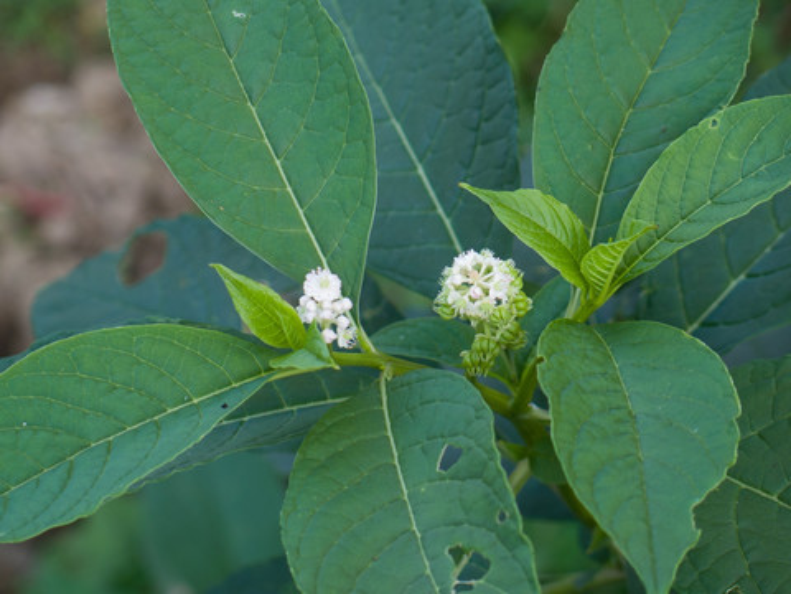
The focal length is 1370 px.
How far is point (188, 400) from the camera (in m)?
0.350
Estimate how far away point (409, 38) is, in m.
0.451
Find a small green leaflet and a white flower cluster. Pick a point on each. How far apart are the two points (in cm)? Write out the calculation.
Small green leaflet: at (541, 228), depth ≈ 35.2 cm
White flower cluster: at (477, 286), depth ≈ 36.5 cm
Difference across the image ≈ 2.1 cm
Depth difference = 36.5 − 35.2 = 1.3 cm
Total distance = √(difference across the image² + depth difference²) = √(2.1² + 1.3²) = 2.5 cm
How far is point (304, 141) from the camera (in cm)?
38.8
